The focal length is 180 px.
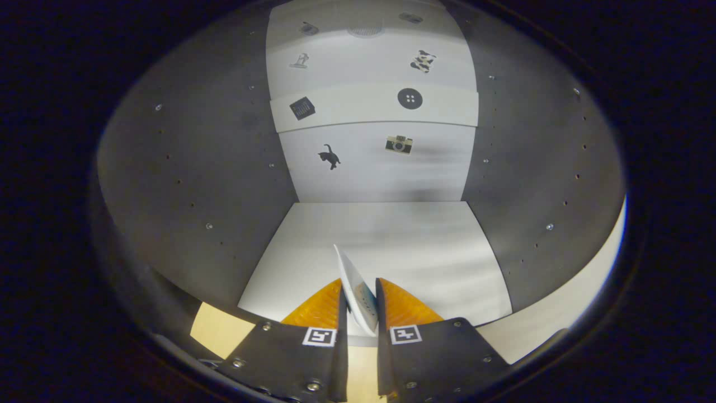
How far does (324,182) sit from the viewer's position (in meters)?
0.346

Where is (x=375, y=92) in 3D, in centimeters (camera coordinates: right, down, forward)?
(2.2, -21.5, 23.8)

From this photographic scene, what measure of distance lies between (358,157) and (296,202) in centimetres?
16.7

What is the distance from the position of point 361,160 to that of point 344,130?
6.9 centimetres

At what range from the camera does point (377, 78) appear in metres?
0.221

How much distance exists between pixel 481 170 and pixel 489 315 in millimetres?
243

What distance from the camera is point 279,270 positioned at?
217 mm

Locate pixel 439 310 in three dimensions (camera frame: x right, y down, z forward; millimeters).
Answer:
(83, 126, 156)

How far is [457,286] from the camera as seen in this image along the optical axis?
6.96 inches

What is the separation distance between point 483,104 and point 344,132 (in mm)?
243

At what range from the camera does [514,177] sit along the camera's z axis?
0.163 metres

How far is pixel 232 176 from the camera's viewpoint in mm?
192

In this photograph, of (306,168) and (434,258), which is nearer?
(434,258)

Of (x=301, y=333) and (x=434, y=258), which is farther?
(x=434, y=258)

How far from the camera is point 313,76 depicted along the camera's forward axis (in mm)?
223

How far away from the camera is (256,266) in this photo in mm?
222

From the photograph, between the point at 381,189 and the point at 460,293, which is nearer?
the point at 460,293
